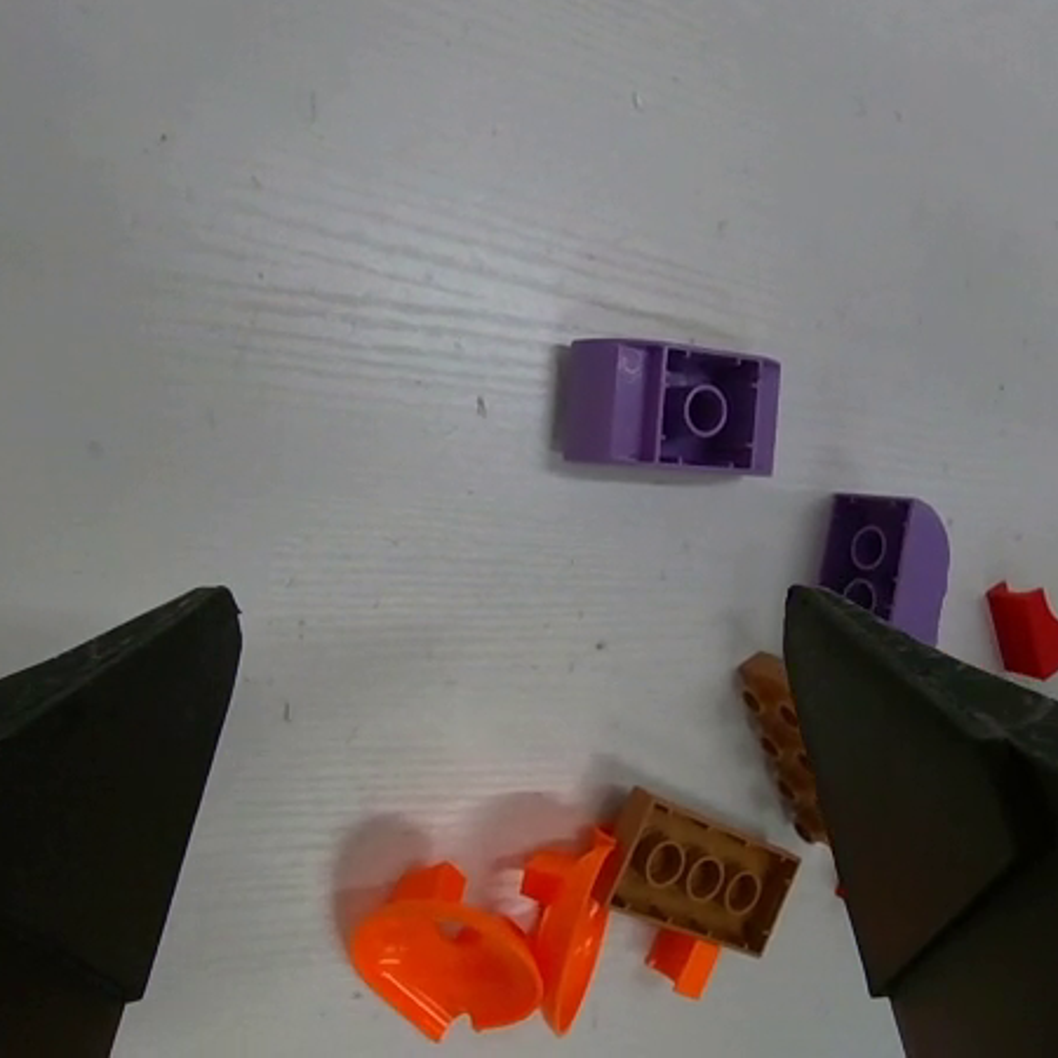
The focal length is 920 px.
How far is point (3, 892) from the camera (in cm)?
8.7
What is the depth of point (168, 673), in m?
0.125
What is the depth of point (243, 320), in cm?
20.7
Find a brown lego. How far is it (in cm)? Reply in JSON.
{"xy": [687, 875], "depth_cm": 25.4}
